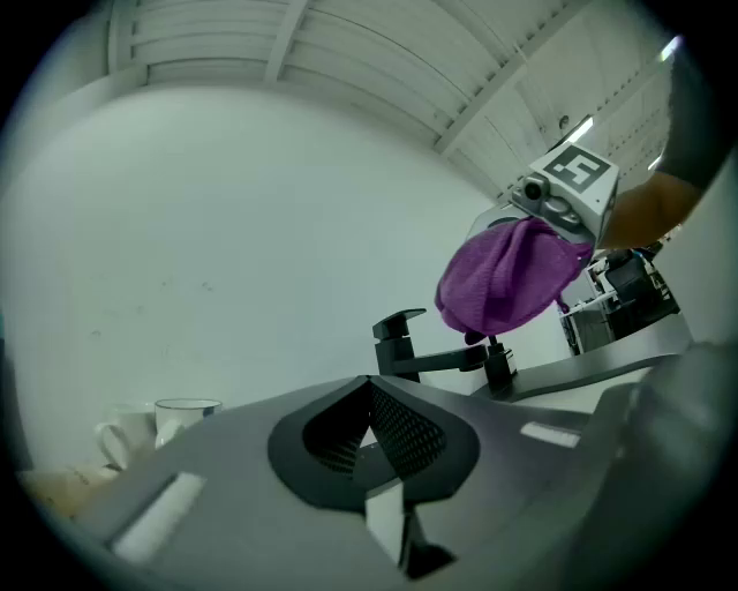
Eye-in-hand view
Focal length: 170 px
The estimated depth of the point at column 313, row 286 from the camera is 29.0 centimetres.
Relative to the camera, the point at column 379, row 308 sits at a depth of 33.6 centimetres.
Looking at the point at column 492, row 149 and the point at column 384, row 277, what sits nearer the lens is the point at column 384, row 277.
